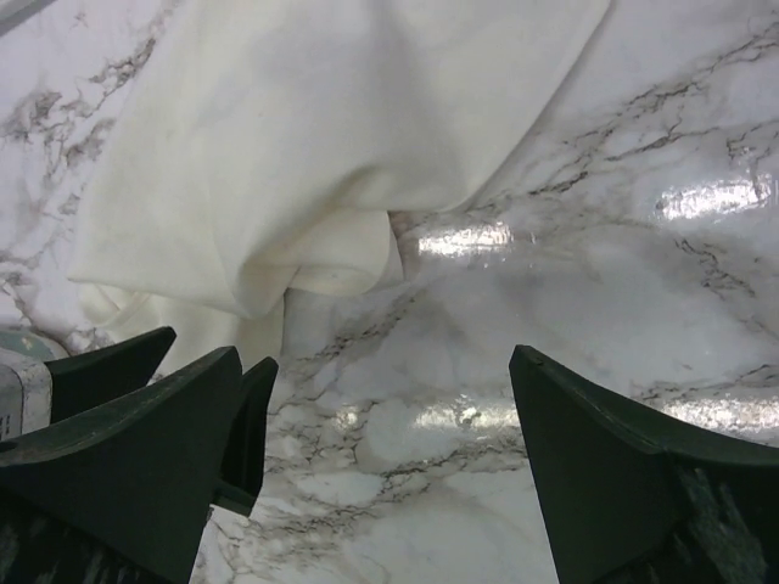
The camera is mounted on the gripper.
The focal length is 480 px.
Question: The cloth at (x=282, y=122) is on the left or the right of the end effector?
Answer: Left!

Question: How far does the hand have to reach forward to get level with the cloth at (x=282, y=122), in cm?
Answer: 15.5 cm.

